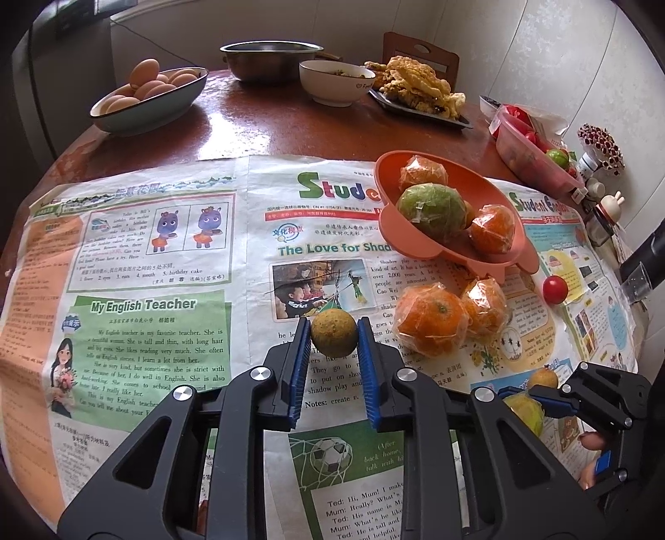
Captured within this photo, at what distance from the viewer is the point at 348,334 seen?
0.361 ft

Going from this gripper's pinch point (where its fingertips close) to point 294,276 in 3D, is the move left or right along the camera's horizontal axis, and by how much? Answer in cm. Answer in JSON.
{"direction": "left", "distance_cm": 2.2}

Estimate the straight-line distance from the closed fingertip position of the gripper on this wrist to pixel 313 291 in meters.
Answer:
0.030

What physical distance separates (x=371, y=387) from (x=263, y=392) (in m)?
0.035

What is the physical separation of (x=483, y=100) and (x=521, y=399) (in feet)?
2.090

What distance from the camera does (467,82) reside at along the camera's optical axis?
843 mm

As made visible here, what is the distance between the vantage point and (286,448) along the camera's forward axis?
0.100m

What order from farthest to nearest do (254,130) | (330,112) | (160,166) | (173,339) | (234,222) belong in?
(330,112)
(254,130)
(160,166)
(234,222)
(173,339)

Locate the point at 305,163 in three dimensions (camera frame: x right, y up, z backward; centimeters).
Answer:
(-2.3, 9.0, -21.0)

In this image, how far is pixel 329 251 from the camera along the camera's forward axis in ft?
0.547

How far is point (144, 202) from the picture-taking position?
0.162 meters

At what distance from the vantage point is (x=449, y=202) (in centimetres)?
15.5

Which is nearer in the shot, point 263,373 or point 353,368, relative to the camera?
point 263,373

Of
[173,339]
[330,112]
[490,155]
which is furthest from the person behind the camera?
[490,155]

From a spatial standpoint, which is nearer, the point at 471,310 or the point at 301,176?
the point at 471,310

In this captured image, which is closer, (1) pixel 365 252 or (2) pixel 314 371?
(2) pixel 314 371

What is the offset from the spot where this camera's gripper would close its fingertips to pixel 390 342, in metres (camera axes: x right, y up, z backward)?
(0.034, -0.009, -0.011)

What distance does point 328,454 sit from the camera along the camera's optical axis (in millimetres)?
101

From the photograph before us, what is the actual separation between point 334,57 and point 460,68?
0.618 m

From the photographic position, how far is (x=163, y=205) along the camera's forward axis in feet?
0.538

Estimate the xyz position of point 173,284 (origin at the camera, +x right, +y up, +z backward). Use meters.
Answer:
(-0.098, -0.011, -0.136)

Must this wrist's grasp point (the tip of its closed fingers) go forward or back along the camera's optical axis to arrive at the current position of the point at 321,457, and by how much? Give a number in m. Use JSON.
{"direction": "back", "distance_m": 0.031}

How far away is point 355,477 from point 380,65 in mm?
638

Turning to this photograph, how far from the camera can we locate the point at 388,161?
8.09 inches

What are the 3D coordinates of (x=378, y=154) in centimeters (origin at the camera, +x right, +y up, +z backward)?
(5.1, 12.3, -26.0)

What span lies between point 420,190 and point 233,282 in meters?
0.133

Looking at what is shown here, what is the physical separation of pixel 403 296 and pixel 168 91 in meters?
0.320
